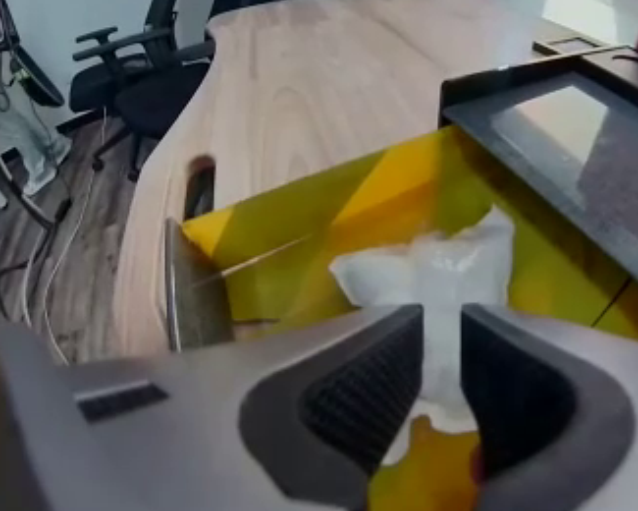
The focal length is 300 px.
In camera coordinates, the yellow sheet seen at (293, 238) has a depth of 19.2 centimetres.
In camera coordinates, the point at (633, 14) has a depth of 31.1 centimetres.
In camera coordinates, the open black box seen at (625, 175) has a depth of 9.1 centimetres.
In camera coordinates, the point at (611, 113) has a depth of 11.3 centimetres.
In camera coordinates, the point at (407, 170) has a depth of 17.1 centimetres.
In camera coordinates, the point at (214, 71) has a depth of 38.2 centimetres.
